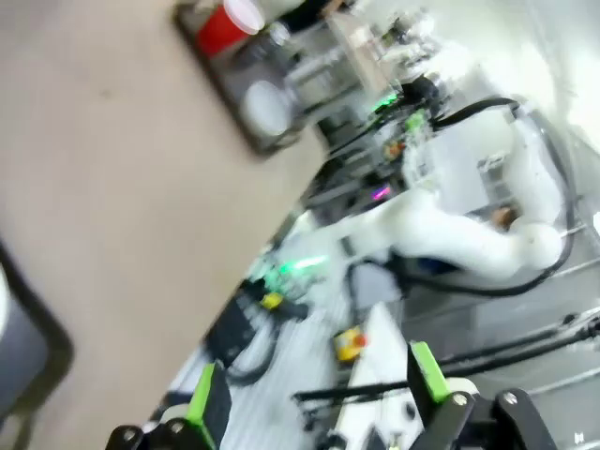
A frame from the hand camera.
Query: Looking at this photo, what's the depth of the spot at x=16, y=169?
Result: 275 mm from the camera.
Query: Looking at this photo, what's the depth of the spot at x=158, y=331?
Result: 409 mm from the camera.
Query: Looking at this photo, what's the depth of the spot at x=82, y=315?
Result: 325 mm from the camera.
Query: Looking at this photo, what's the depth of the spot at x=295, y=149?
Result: 788 mm from the camera.
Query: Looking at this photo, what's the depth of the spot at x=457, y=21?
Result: 2905 mm from the camera.
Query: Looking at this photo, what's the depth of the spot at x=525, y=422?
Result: 68 mm from the camera.
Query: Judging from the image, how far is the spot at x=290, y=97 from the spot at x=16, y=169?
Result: They're about 635 mm apart.
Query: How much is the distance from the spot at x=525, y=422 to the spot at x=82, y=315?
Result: That's roughly 397 mm.
